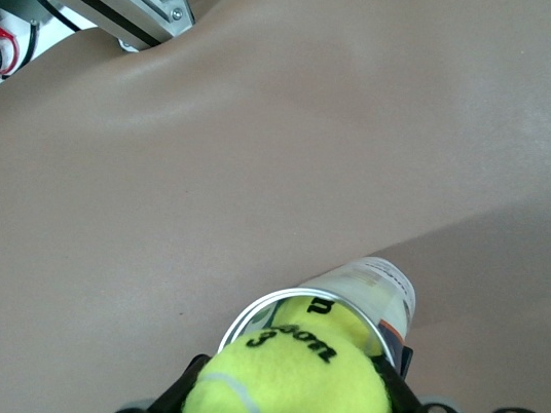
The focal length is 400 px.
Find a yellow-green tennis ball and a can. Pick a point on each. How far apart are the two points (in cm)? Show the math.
Yellow-green tennis ball: pixel (291, 397), depth ≈ 10.4 cm
Can: pixel (369, 286), depth ≈ 20.7 cm
Offset in the image plane ≈ 3.6 cm
Depth offset = 20.7 - 10.4 = 10.3 cm
Distance = √(offset in the image plane² + depth offset²) = √(3.6² + 10.3²) = 10.9 cm
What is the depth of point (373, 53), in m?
0.353
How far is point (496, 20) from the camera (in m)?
0.330
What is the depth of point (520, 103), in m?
0.328
